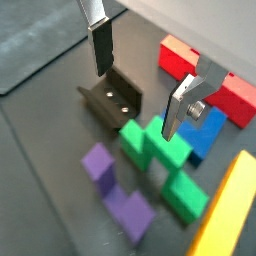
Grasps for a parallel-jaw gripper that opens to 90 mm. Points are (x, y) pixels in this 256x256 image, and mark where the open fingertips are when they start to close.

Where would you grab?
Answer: [[120, 243], [149, 201]]

